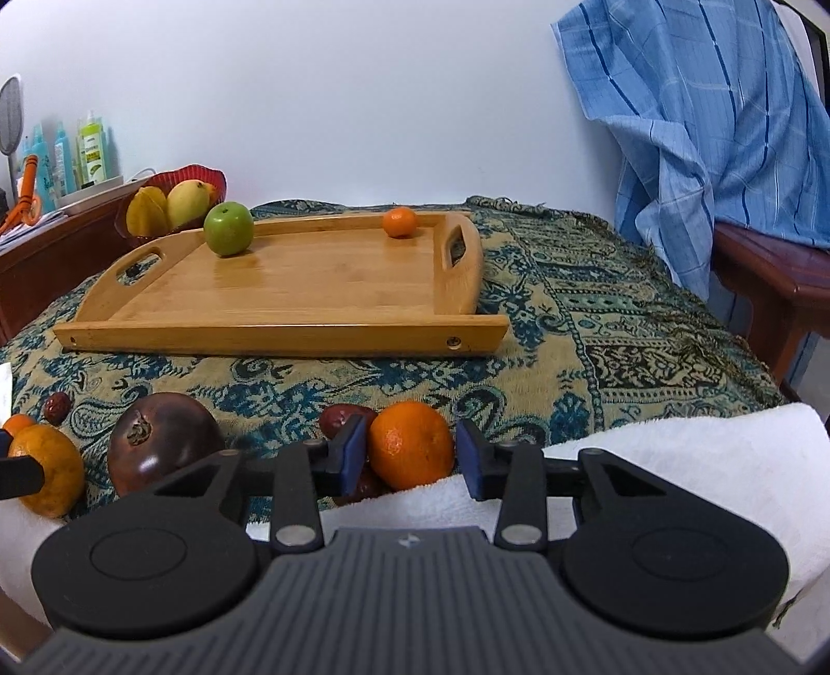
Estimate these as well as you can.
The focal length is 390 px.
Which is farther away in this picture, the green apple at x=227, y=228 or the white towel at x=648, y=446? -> the green apple
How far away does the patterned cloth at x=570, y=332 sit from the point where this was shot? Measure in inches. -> roughly 10.1 inches
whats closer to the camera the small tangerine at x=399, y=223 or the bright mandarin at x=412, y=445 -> the bright mandarin
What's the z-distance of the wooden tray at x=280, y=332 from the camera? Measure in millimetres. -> roughly 228 millimetres
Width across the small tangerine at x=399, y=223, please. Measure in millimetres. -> roughly 39 millimetres
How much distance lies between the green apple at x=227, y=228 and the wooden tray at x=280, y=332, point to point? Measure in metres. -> roughly 0.213 metres
